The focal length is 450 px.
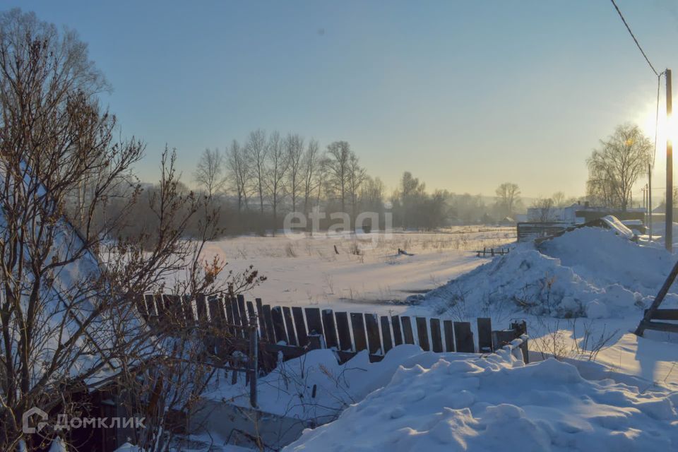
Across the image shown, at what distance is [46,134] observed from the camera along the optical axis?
2559 millimetres

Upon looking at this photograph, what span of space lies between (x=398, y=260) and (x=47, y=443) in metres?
19.3

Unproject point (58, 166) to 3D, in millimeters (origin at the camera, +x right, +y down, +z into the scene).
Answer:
(-1621, -345, 2617)

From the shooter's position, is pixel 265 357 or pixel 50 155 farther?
pixel 265 357

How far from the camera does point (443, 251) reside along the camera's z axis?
90.5 feet

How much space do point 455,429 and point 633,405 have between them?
130 cm

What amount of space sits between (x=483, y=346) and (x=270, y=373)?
8.52ft

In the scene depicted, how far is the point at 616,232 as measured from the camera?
12.9 meters

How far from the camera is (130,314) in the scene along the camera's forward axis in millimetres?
3857

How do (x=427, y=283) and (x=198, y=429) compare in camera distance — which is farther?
(x=427, y=283)

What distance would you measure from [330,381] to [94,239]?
3.19 m

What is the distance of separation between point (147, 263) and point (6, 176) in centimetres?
89

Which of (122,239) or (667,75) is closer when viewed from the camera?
(122,239)

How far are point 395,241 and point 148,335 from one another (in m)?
35.5

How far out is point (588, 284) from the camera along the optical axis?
855 centimetres

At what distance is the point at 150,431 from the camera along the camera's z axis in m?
3.47

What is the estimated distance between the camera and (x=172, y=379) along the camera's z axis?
352cm

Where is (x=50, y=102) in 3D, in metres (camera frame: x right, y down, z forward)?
(-1.64, -0.71, 2.58)

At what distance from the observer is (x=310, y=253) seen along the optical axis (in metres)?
26.8

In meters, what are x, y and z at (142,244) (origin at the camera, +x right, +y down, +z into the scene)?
(-1.31, 0.12, 3.01)

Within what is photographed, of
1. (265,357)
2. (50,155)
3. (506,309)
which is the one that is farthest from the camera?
(506,309)

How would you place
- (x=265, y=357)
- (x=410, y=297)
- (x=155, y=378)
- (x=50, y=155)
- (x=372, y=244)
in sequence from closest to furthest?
(x=50, y=155) → (x=155, y=378) → (x=265, y=357) → (x=410, y=297) → (x=372, y=244)

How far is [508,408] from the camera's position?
2.67m
